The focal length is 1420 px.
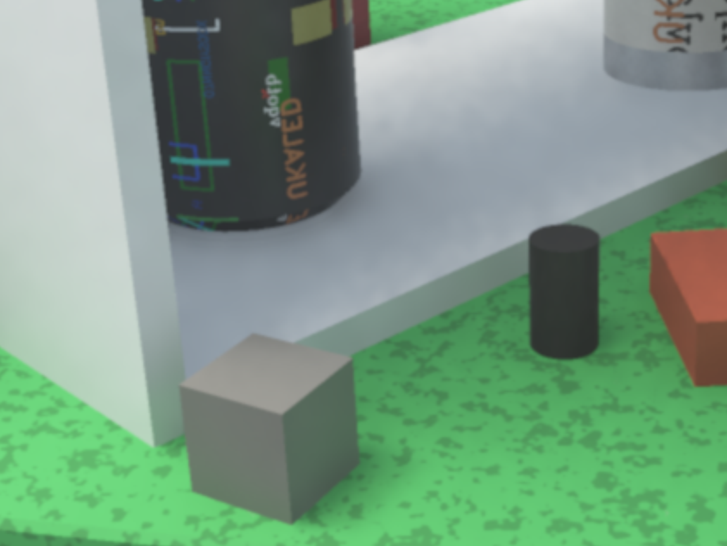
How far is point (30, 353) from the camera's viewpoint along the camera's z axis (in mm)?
385

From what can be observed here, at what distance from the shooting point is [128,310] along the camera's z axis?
333mm

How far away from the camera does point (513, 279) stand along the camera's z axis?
0.42 m

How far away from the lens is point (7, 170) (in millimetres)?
359

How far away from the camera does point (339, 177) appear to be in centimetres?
44.1

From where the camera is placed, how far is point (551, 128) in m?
0.51

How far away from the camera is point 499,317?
1.311 ft

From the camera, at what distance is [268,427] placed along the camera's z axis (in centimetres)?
30.5

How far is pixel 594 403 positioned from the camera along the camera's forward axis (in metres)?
0.35
